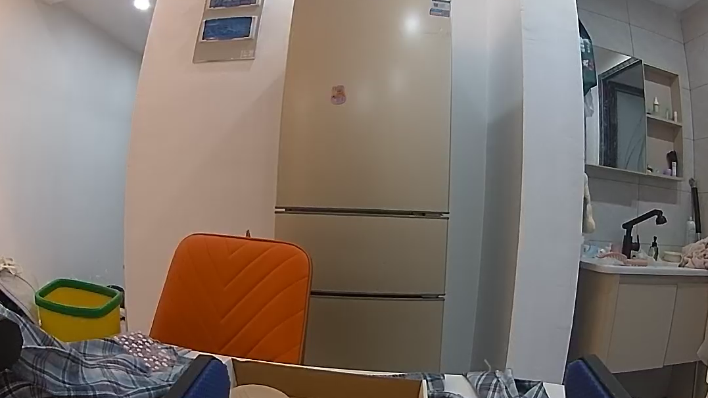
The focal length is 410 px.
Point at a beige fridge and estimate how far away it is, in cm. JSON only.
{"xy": [364, 145], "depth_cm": 117.1}
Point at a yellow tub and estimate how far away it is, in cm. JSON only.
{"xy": [75, 311], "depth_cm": 41.7}
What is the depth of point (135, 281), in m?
1.653
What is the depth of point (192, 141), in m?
1.625
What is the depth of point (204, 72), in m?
1.607
